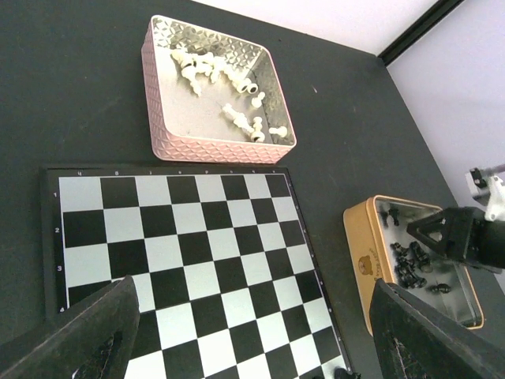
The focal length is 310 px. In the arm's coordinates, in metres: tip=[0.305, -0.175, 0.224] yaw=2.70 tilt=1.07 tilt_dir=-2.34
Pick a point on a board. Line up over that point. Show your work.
Board: pixel (189, 253)
Where the gripper would land: (130, 341)
Offset right in the image ~ 0.039 m
Offset up in the image ~ 0.081 m
Image right, in the arm's axes = (cos(yaw), sin(yaw)) = (cos(2.70), sin(2.70)) = (-0.904, 0.427)
Image up, in the arm's axes = (-sin(yaw), cos(yaw)) = (-0.427, -0.904)
Move = offset right * image right + offset up * image up = 0.039 * (-0.904, 0.427) + 0.081 * (-0.427, -0.904) = (-0.070, -0.057) m
Goal = tip + move = (0.305, -0.175) + (-0.070, -0.057) = (0.235, -0.232) m
Distance to move = sqrt((-0.070)**2 + (-0.057)**2) = 0.090 m
Lined up before the move (within 0.02 m)? 0.090 >= 0.02, so no
